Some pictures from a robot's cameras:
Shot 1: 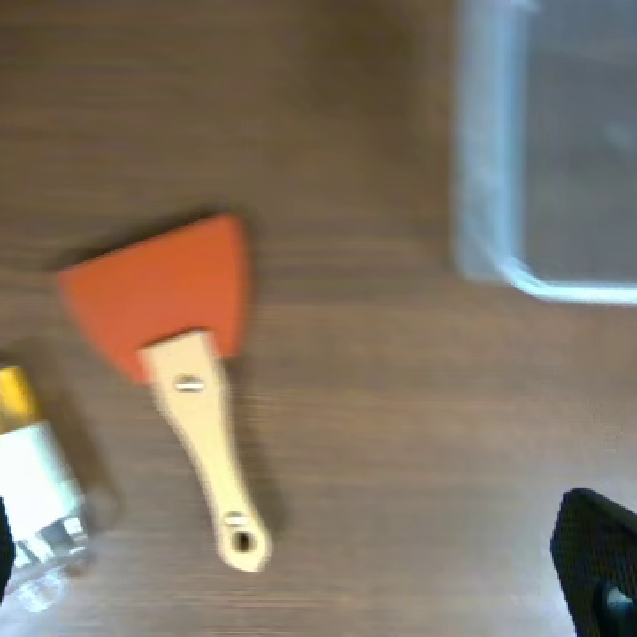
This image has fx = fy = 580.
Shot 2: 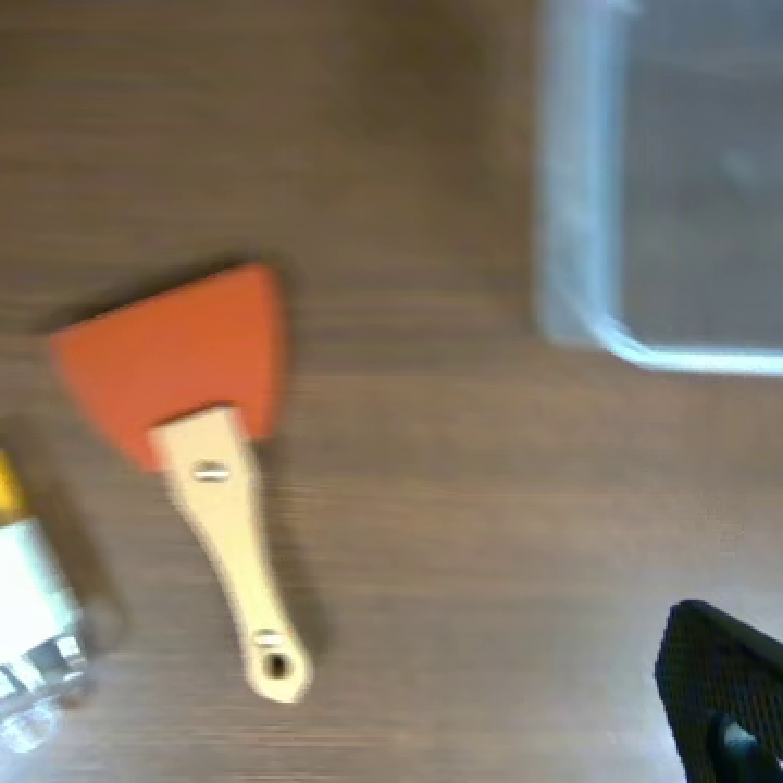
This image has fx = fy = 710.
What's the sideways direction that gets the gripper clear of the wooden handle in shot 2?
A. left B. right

B

